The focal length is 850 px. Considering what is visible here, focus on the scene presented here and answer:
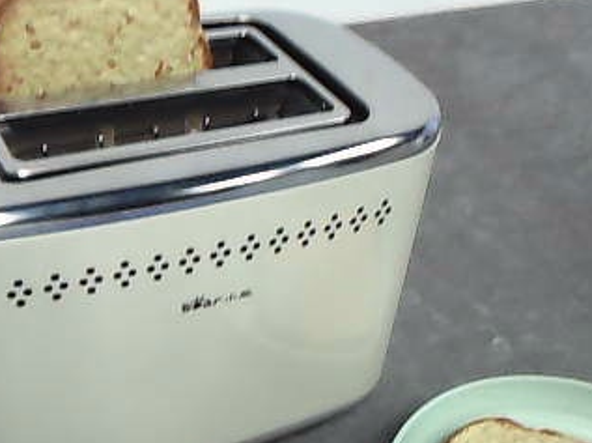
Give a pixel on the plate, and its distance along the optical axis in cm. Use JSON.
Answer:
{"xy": [589, 406], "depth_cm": 48.2}

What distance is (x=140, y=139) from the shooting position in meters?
0.369

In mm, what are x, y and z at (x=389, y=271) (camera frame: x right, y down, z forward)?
(44, 24, 407)

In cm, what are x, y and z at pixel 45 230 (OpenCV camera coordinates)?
(-8.9, 0.3, 29.9)

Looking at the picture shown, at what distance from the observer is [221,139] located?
345 millimetres

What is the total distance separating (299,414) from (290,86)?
6.49 inches

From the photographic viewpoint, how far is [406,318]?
555mm

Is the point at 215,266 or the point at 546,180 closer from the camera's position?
the point at 215,266

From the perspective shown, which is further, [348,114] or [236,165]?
[348,114]

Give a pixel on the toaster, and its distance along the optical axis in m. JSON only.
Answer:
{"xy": [157, 328], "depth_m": 0.347}

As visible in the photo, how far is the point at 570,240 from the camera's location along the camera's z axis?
2.132ft

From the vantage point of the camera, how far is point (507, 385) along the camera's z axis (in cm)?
48.0

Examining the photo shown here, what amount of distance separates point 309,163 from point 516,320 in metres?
0.276

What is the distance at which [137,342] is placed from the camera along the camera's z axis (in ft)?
1.137

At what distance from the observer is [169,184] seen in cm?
31.7

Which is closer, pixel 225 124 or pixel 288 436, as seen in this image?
pixel 225 124

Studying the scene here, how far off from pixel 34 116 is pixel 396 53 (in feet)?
2.017

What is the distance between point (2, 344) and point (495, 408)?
0.280m

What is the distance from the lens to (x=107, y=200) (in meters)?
0.307
